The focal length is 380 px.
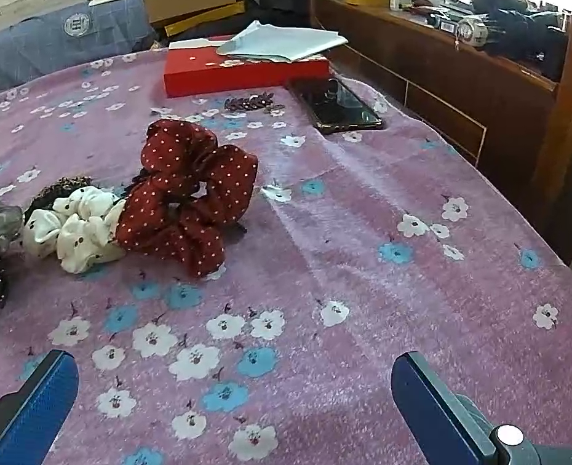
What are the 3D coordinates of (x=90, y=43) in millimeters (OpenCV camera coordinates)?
(-838, -853, 1361)

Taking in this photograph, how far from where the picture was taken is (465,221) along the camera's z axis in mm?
279

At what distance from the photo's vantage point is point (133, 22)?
1372 millimetres

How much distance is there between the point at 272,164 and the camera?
0.34 metres

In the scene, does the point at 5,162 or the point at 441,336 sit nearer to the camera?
the point at 441,336

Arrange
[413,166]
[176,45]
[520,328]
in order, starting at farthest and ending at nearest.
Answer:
[176,45], [413,166], [520,328]

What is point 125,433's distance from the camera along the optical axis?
15.4 centimetres

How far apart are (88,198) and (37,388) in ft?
0.70

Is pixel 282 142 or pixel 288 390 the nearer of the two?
pixel 288 390

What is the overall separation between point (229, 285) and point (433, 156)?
0.24m

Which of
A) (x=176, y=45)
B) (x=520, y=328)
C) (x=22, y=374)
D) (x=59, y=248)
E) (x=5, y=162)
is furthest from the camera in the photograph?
(x=176, y=45)

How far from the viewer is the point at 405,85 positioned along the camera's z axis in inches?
25.53

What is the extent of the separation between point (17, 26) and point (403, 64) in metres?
1.79

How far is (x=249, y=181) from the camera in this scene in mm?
235

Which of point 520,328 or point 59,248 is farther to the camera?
point 59,248

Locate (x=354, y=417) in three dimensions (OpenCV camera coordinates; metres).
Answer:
(0.036, 0.090, 0.168)

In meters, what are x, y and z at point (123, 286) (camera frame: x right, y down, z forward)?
(-0.105, 0.035, 0.228)

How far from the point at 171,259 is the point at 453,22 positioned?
1.751 feet

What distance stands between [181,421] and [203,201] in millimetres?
133

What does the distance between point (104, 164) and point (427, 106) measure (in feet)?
1.73

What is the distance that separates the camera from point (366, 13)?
0.68m

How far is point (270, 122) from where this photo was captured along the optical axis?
41.7 cm

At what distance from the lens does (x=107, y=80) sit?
0.58m
